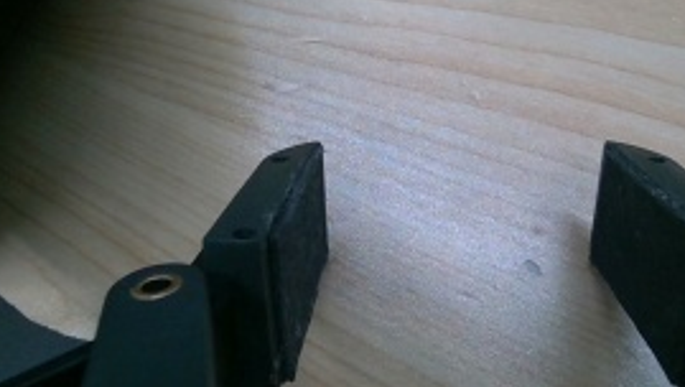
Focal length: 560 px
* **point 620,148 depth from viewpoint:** 3.4 inches
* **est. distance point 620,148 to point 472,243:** 1.5 inches
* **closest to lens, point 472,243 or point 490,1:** point 472,243
